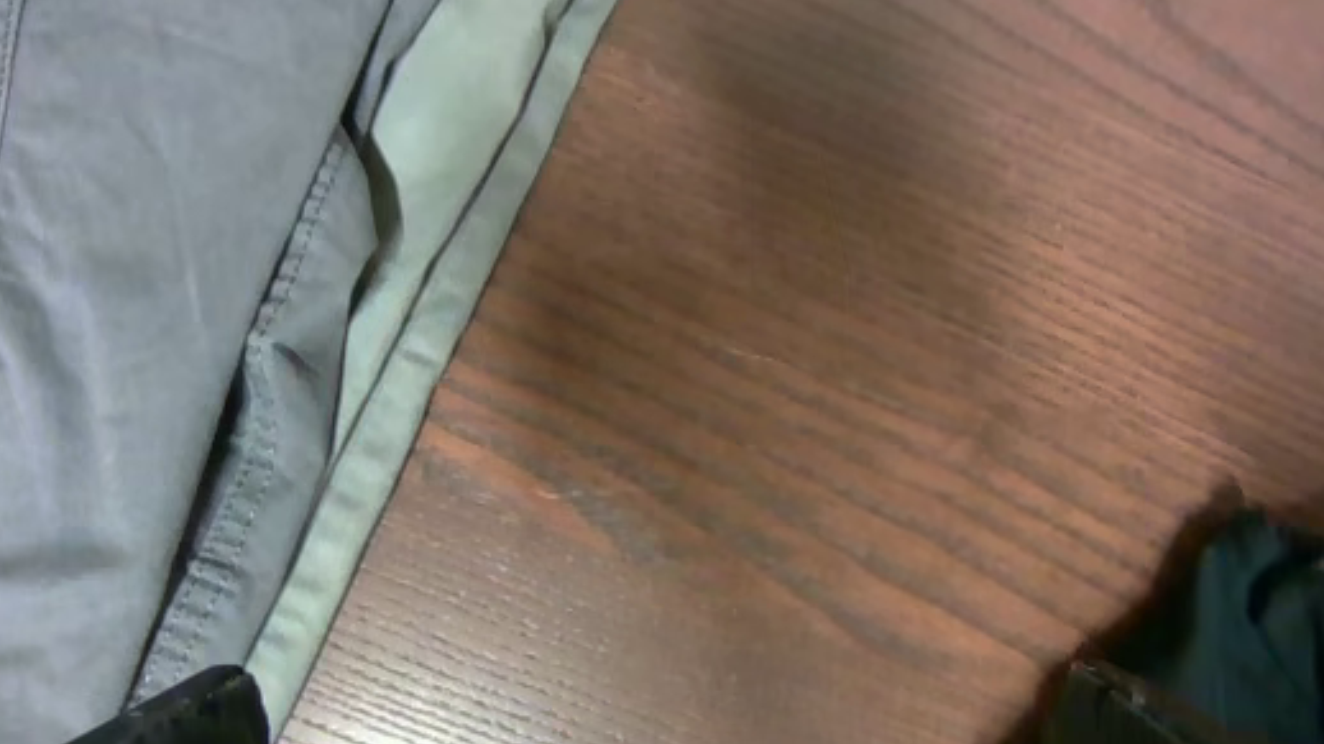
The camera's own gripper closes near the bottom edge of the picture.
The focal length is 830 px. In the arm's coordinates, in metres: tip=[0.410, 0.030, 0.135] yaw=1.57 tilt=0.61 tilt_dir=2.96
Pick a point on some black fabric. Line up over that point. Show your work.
Black fabric: pixel (1276, 645)
Going straight down, the gripper lands at: (594, 601)
Offset right in the picture ≈ 0.206 m
Offset up in the picture ≈ -0.013 m
Picture right, in the arm's axes = (cos(yaw), sin(yaw)) = (cos(1.57), sin(1.57)) = (0.001, 1.000)
Picture up, in the arm's axes = (-sin(yaw), cos(yaw)) = (-1.000, 0.001)
Move = offset right × picture right + offset up × picture up = 0.206 × (0.001, 1.000) + (-0.013) × (-1.000, 0.001) = (0.013, 0.206) m
New position = tip + move = (0.410, 0.030) + (0.013, 0.206) = (0.423, 0.236) m
Length of the move = √(0.013² + 0.206²) = 0.206 m
Lined up before moving (within 0.02 m)? 0.206 ≥ 0.02, so no
